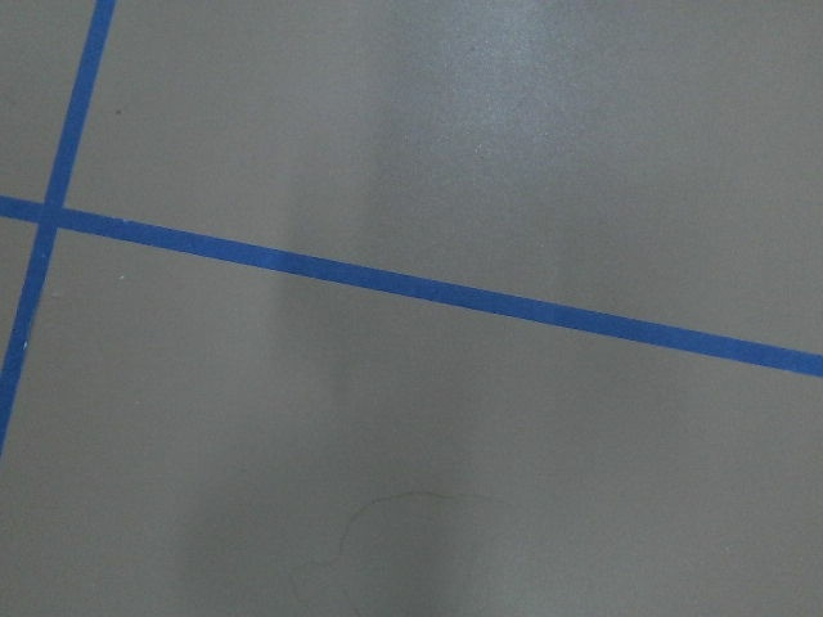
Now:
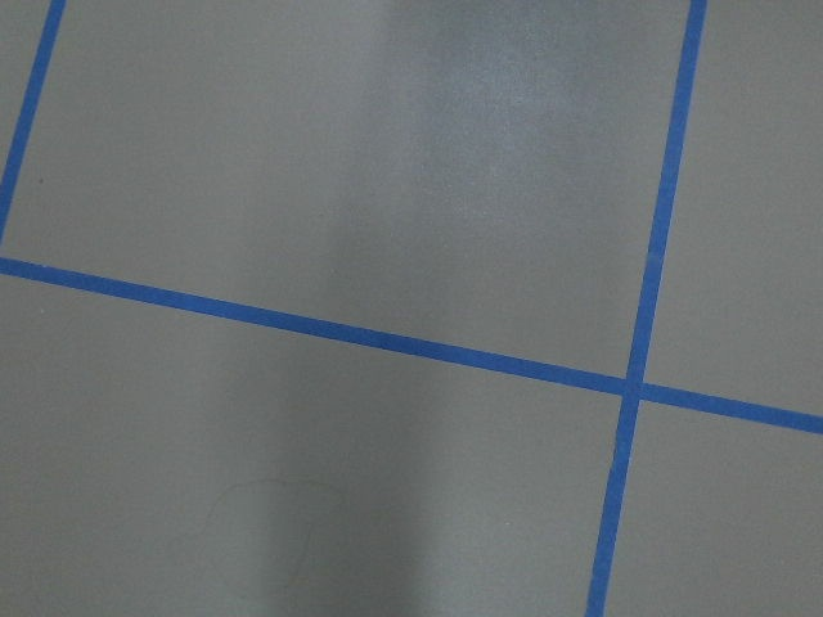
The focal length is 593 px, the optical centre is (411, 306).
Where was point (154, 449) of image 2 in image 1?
[270, 453]
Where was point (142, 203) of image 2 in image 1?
[248, 142]
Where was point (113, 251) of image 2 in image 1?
[213, 202]
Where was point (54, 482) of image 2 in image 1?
[141, 495]
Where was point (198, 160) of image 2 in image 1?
[320, 87]
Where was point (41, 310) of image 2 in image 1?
[121, 276]
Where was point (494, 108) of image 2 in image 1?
[694, 25]
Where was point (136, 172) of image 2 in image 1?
[241, 103]
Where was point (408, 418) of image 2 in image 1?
[593, 414]
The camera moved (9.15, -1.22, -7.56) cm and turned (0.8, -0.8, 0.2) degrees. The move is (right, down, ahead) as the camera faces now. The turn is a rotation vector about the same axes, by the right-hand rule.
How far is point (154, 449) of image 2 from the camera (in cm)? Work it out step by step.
Same point in image 1: (270, 453)
Lens distortion: small
Without the rotation = (270, 453) rotated by (-0.8, 0.8, -0.2) degrees = (279, 462)
Parallax in x = 279 - 154 = 125 px
Pixels from centre = 279 - 411 = -132 px
Depth = (focal length * move right - pixels from centre * move ahead) / parallax = (593 * 9.15 - (-132) * (-7.56)) / 125 = (5425.95 - 997.92) / 125 = 4428.03 / 125 = 35.4 cm
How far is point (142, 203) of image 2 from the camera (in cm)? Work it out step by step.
Same point in image 1: (248, 142)
Lens distortion: small
Without the rotation = (248, 142) rotated by (-0.8, 0.8, -0.2) degrees = (257, 152)
Parallax in x = 257 - 142 = 115 px
Pixels from centre = 257 - 411 = -154 px
Depth = (focal length * move right - pixels from centre * move ahead) / parallax = (593 * 9.15 - (-154) * (-7.56)) / 115 = (5425.95 - 1164.24) / 115 = 4261.71 / 115 = 37.1 cm
